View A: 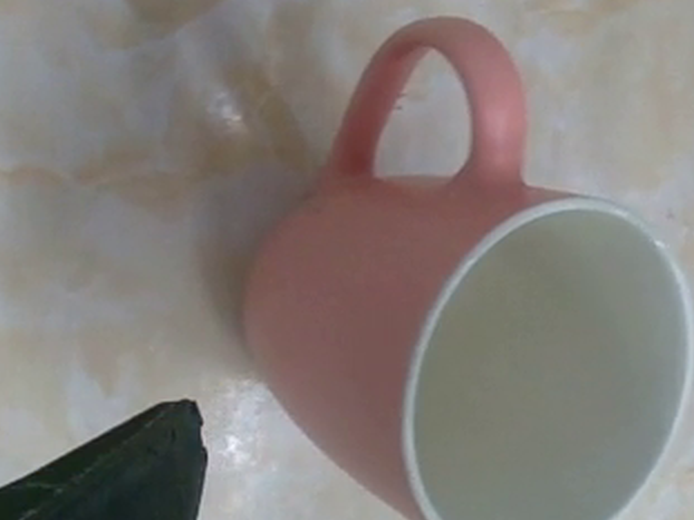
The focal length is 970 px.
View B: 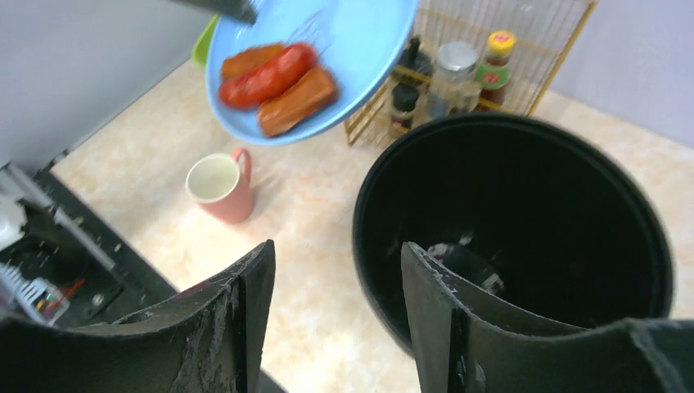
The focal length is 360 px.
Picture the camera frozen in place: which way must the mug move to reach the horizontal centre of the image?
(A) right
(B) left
(A) right
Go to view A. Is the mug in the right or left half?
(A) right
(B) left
(A) right
